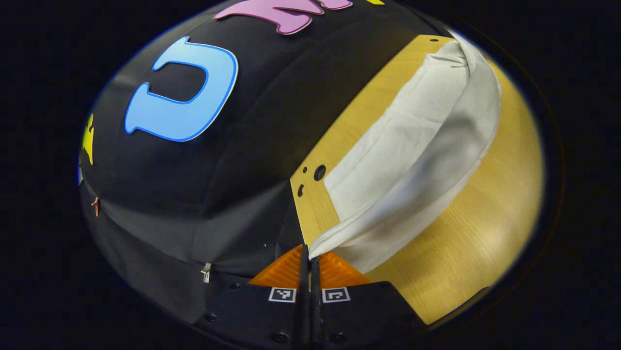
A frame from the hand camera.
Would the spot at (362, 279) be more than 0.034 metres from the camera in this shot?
Yes.

